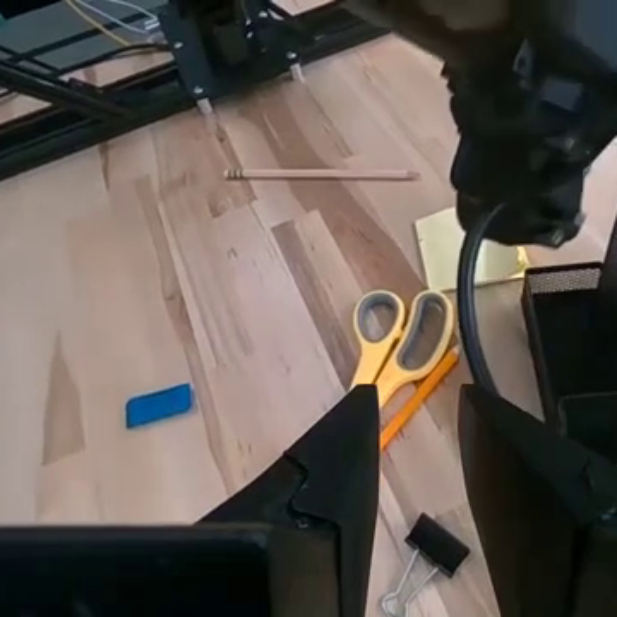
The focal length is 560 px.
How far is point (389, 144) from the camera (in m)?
0.52
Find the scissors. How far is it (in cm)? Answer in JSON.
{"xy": [388, 367], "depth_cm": 37.5}
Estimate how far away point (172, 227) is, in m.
0.50
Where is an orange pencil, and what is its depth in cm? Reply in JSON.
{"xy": [425, 388], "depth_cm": 36.8}
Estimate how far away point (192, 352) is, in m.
0.42
